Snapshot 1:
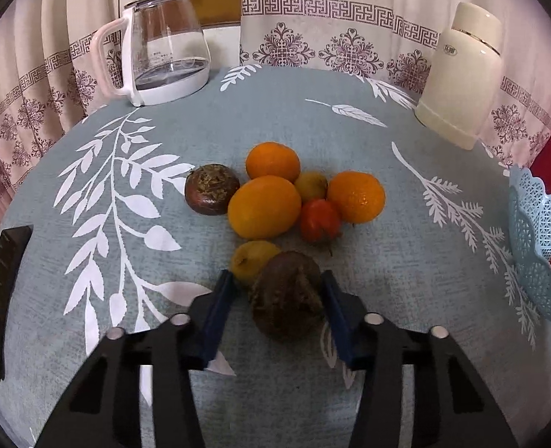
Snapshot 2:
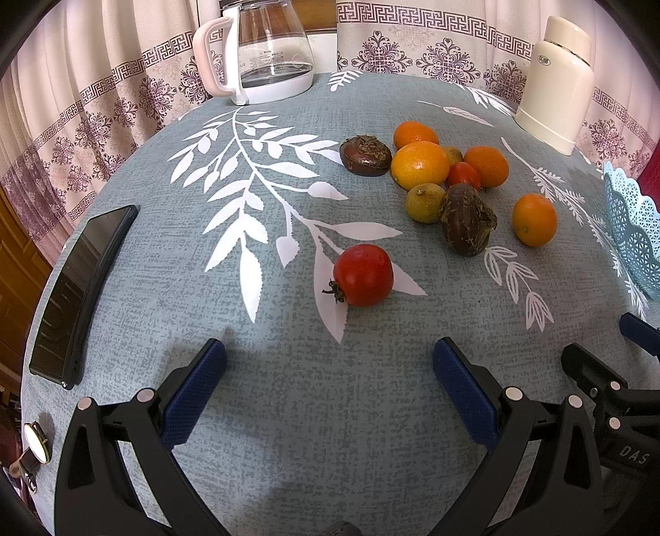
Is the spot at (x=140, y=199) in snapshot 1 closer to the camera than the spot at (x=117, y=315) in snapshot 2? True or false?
False.

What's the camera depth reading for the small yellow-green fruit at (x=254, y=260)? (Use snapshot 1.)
Approximately 11.4 centimeters.

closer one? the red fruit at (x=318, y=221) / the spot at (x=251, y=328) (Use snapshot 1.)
The spot at (x=251, y=328).

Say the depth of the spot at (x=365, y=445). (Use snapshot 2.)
Approximately 8.5 centimeters.

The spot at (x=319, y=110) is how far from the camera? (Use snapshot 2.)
Approximately 26.9 centimeters.

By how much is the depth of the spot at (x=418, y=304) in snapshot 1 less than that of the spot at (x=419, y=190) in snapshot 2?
2.4 centimeters.

